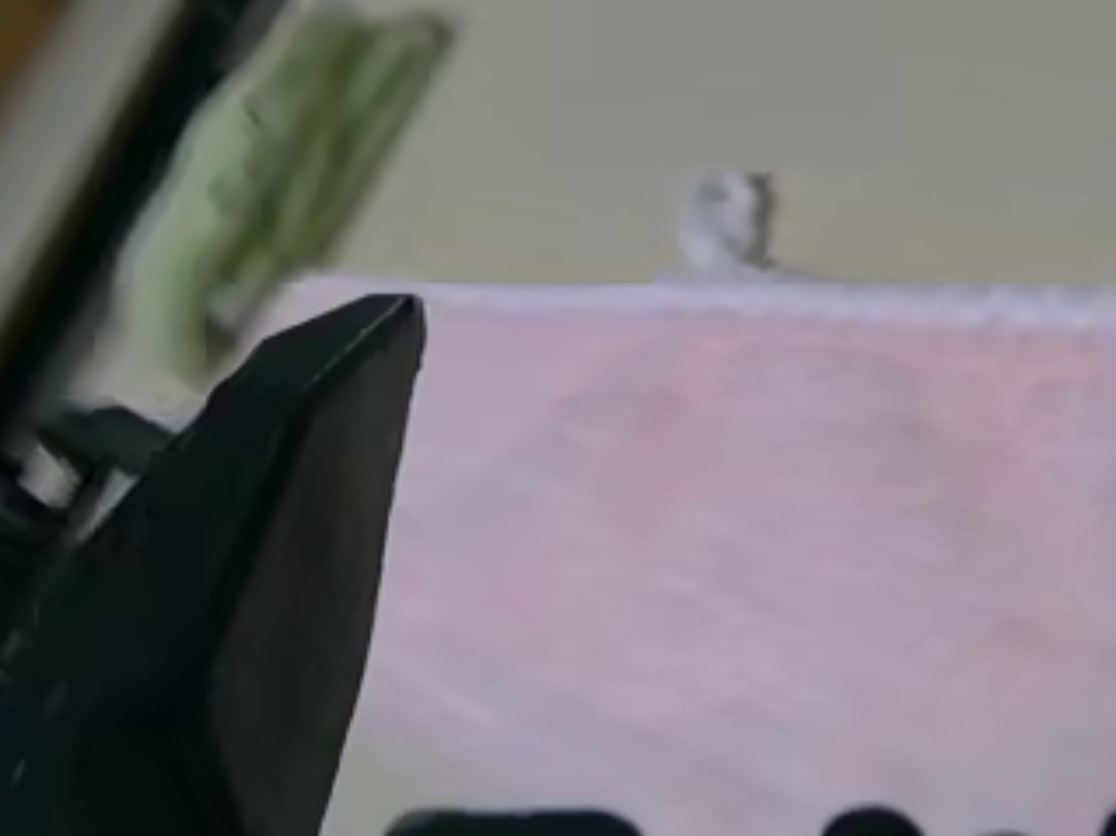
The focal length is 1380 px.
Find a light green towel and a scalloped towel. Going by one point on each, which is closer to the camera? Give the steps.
Light green towel: at (278, 159), depth: about 55.2 cm
Scalloped towel: at (760, 557), depth: about 26.7 cm
Compare the depths: 26.7 < 55.2
Answer: scalloped towel
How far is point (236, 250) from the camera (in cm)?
55.0
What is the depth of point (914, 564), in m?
0.242
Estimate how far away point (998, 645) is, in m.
0.222
